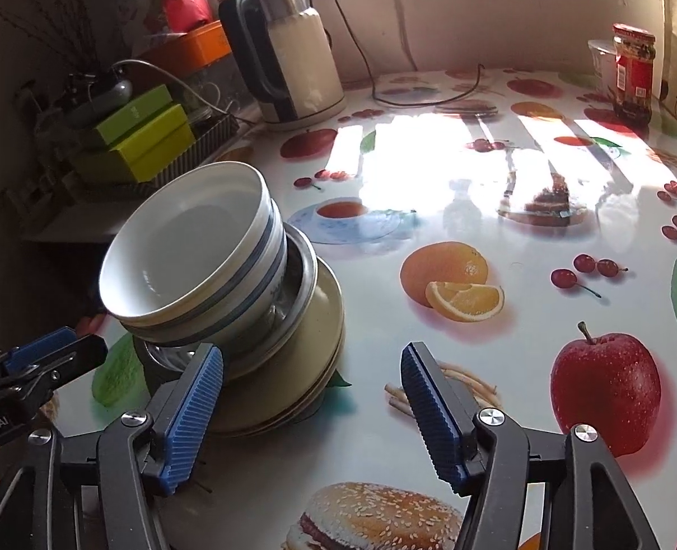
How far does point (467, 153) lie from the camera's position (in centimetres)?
33.7

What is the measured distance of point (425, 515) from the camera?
0.14 meters

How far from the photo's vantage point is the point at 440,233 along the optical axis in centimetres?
26.9

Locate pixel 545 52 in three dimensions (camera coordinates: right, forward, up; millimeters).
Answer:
(402, 461, 406)

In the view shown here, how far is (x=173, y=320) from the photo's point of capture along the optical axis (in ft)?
0.44

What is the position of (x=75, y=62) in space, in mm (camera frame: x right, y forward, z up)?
(-675, 571, 552)

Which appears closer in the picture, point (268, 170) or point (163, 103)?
point (268, 170)

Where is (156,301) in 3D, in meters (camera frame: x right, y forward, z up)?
(-0.099, 0.169, -0.016)

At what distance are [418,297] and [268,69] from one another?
1.264ft

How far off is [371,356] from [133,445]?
164 mm

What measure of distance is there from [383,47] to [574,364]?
643mm

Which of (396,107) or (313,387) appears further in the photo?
(396,107)

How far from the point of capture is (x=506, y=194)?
0.28 m

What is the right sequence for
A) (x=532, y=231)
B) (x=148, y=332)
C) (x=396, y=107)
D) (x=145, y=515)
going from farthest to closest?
(x=396, y=107), (x=532, y=231), (x=148, y=332), (x=145, y=515)

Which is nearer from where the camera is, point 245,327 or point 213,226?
point 245,327

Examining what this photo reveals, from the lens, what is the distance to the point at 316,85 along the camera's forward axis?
0.46 meters

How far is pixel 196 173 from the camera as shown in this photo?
198 mm

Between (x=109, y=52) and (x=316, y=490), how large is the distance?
97.2 cm

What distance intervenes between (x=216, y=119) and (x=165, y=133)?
0.12m

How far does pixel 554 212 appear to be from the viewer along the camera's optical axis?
0.25m

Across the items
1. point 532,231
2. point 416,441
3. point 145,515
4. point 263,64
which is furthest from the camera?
point 263,64

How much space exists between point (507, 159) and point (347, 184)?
0.566 feet

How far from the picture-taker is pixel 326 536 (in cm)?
14.1
